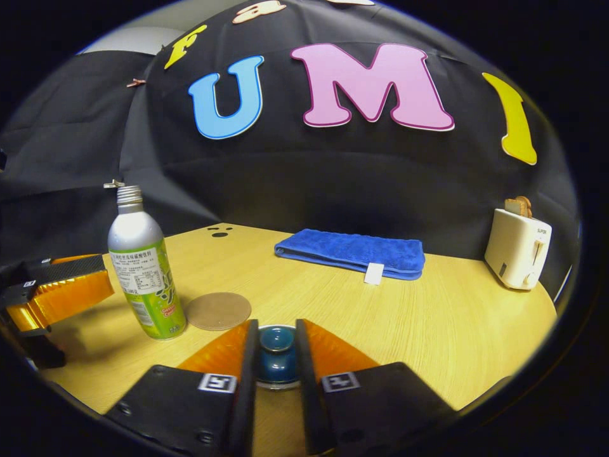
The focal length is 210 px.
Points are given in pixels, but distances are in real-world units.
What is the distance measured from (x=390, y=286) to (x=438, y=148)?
1.254 ft

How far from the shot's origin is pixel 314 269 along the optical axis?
0.444 m

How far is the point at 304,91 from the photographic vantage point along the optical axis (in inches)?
18.15

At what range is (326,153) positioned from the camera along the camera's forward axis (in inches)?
20.61

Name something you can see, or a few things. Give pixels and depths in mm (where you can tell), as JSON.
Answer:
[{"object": "folded blue towel", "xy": [351, 252], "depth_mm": 484}, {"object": "bottle", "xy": [144, 273], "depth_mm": 151}, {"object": "round brown coaster", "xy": [218, 310], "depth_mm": 268}, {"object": "blue teacup lid", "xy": [276, 343], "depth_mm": 106}, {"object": "wooden table", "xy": [439, 330]}, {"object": "white toaster", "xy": [517, 247]}]

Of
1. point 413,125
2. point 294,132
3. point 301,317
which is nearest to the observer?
point 301,317

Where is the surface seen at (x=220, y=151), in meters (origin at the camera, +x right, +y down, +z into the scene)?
(-0.298, -0.325, 0.656)

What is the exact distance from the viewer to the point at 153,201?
792mm

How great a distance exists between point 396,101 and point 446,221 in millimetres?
366

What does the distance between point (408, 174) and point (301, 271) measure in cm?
37.6

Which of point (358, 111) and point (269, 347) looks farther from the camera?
point (358, 111)

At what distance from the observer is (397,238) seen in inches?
21.28

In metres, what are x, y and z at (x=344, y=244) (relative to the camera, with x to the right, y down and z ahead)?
(0.109, 0.046, 0.542)

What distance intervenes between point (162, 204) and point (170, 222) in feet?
0.362

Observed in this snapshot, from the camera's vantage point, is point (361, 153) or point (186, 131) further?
point (186, 131)

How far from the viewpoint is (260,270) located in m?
0.431

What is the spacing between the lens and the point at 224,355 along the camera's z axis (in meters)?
0.083

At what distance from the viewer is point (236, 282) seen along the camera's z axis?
37.0cm
